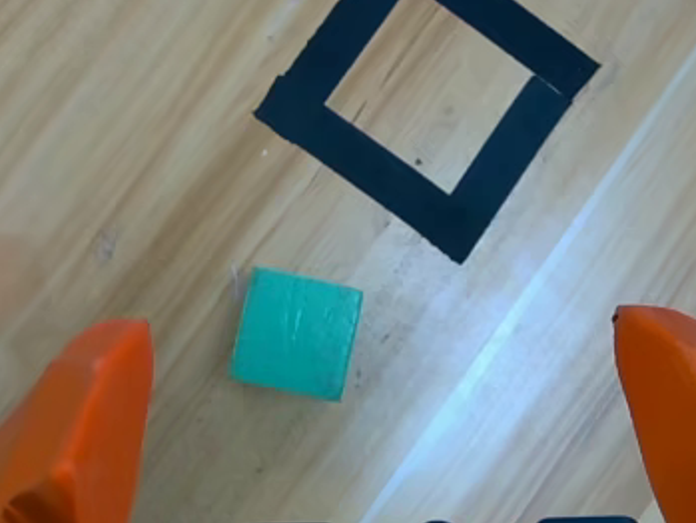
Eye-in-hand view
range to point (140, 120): 12.4 inches.
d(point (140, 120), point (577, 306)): 7.5 inches.
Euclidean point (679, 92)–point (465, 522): 7.7 inches.
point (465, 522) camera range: 12.1 inches.
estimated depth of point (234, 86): 12.5 inches.
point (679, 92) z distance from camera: 12.9 inches.
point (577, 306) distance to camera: 12.5 inches.
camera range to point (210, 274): 12.2 inches.
